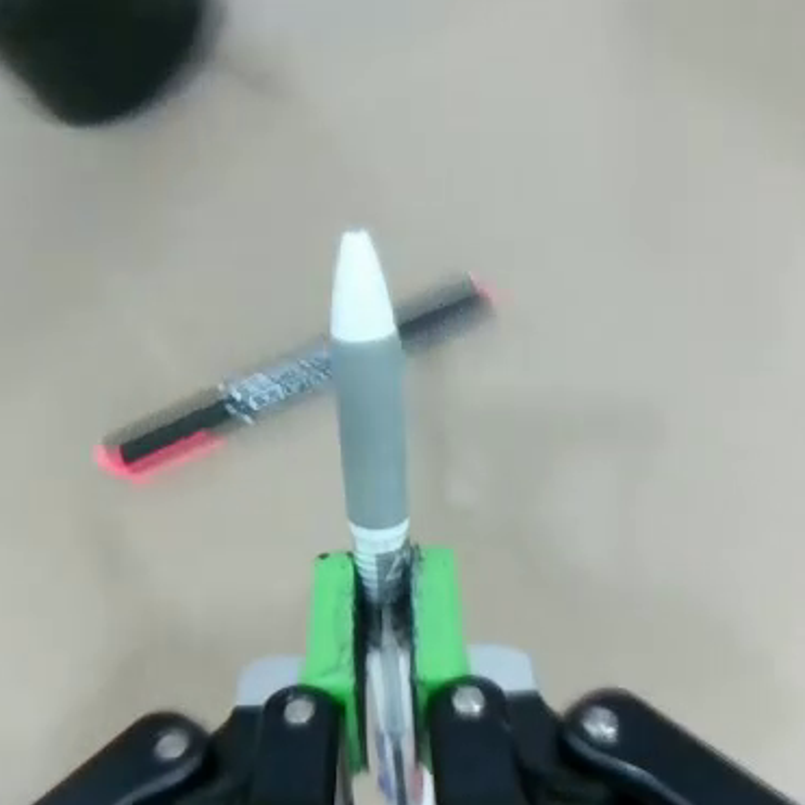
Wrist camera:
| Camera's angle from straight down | 6° |
